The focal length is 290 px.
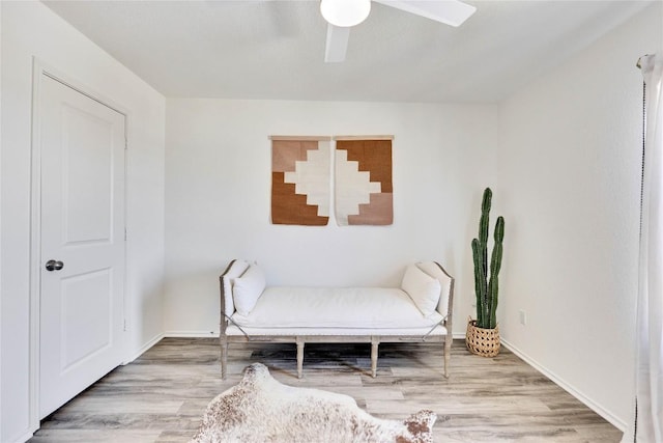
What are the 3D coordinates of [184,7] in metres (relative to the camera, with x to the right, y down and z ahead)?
(-0.82, -1.19, 1.61)

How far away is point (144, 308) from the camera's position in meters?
2.56

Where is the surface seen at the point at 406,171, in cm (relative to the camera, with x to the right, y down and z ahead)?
(76, -50, 291)

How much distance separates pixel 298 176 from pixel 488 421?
2359 millimetres

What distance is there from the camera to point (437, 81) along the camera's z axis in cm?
242

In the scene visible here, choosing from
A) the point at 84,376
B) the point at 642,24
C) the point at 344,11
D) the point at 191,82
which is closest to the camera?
the point at 344,11

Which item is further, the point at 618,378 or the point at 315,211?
the point at 315,211

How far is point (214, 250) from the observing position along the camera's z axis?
2869mm

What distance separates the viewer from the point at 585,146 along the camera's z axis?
190 centimetres

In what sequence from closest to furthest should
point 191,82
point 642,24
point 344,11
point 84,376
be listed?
point 344,11 → point 642,24 → point 84,376 → point 191,82

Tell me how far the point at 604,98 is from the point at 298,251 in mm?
2530

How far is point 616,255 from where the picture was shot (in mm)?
1688

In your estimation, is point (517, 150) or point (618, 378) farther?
point (517, 150)

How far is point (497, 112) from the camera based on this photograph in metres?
2.90

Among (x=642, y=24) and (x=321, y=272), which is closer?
(x=642, y=24)

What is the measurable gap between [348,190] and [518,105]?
1.71 m

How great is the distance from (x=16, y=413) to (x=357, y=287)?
7.62 feet

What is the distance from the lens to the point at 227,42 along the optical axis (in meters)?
1.91

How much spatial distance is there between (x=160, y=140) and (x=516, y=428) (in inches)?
139

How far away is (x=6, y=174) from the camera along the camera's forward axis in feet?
4.74

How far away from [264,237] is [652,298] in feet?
8.73

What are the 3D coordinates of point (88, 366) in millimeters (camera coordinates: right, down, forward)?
(-1660, 991, 1971)

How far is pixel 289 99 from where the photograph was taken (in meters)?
2.83
